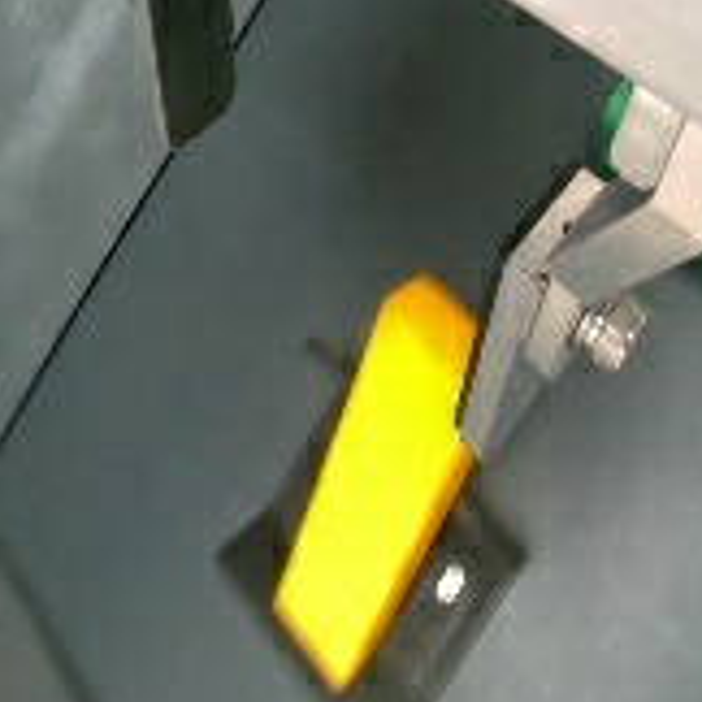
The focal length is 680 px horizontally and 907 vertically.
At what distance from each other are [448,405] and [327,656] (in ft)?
0.441

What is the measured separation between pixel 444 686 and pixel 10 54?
370 mm

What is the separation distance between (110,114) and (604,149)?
28.9cm

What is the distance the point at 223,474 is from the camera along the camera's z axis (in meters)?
0.402

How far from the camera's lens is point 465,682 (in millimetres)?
349

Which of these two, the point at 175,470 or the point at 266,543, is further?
the point at 175,470

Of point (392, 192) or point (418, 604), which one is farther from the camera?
point (392, 192)

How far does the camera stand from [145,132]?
428 mm

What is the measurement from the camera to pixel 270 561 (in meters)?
0.363

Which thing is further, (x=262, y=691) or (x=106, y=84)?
(x=106, y=84)

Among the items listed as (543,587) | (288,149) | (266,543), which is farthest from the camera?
(288,149)

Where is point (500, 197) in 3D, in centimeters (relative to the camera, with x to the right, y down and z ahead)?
(8.1, -6.3, 38.0)

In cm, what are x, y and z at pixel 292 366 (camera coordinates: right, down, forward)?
(-3.5, 0.7, 39.9)

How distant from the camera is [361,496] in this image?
0.291 meters

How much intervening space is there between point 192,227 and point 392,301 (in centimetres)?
20.8

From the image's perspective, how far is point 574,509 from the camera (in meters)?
0.347

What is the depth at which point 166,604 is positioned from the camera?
0.400m

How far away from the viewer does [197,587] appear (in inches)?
15.60

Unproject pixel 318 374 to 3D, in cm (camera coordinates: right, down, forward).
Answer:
(-1.9, 1.1, 39.4)

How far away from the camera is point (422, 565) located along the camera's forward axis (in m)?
0.355

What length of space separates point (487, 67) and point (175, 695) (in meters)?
0.329

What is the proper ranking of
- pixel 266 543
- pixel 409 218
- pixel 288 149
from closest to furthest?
pixel 266 543 < pixel 409 218 < pixel 288 149

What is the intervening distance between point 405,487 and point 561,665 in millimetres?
127
